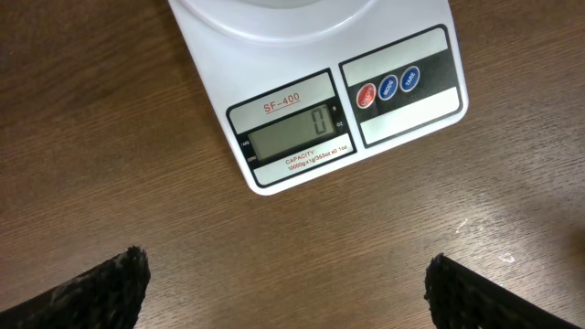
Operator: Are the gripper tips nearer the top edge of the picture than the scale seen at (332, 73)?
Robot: No
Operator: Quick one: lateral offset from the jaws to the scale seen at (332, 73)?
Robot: Right by 0.024 m
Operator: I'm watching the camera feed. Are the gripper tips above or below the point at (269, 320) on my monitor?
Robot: Above
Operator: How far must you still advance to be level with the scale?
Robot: Approx. 0.114 m
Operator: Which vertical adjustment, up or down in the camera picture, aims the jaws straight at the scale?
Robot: Up
